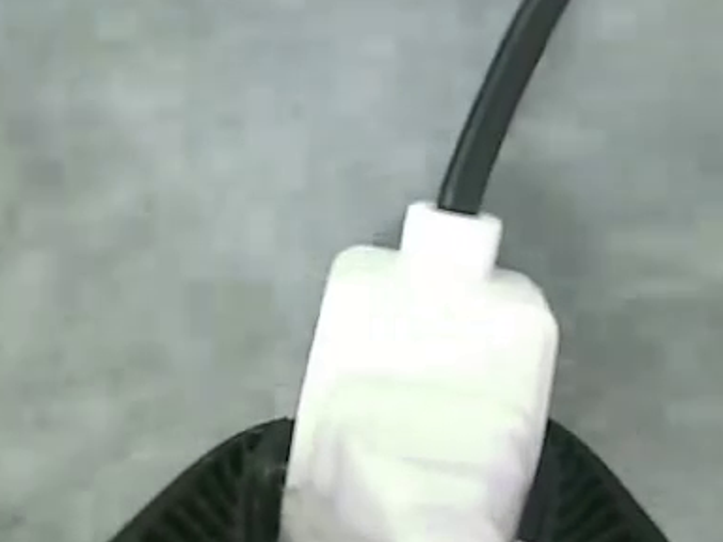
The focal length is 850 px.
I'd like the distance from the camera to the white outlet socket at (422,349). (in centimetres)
The image puts the white outlet socket at (422,349) at a depth of 10.4 cm.

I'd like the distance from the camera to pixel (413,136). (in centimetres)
The image puts pixel (413,136) at a depth of 11.7 cm.

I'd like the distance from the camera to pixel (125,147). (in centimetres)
The image puts pixel (125,147) at a depth of 12.2 cm.

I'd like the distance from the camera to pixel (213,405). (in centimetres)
The image puts pixel (213,405) at a depth of 13.4 cm.

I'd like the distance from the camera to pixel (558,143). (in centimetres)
The image puts pixel (558,143) at a depth of 11.5 cm.

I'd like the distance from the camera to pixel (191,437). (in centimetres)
The image puts pixel (191,437) at a depth of 13.6 cm.

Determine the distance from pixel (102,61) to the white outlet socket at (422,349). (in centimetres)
The white outlet socket at (422,349) lies at a distance from pixel (102,61) of about 5.7 cm.

